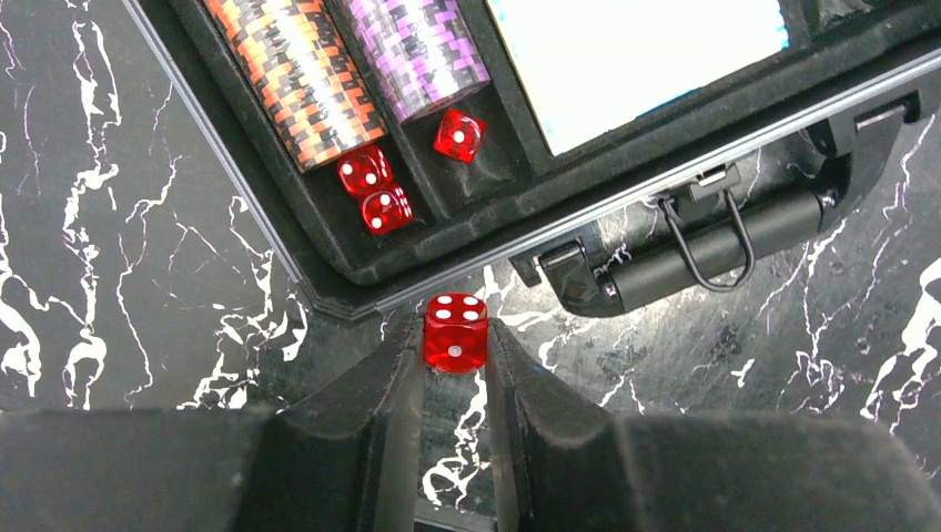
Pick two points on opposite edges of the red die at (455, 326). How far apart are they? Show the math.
Real size ≈ 2.3 cm
Edge pixels: (455, 294), (455, 371)
Apparent size = 371 − 294 = 77 px
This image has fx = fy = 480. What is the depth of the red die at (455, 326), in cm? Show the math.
Distance from the camera = focal length × real size / apparent size = 480 × 2.3 / 77 = 14.3 cm
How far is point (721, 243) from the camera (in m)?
0.202
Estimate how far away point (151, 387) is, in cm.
27.4
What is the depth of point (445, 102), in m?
0.181
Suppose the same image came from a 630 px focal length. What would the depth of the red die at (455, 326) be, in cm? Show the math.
Distance from the camera = focal length × real size / apparent size = 630 × 2.3 / 77 = 18.8 cm
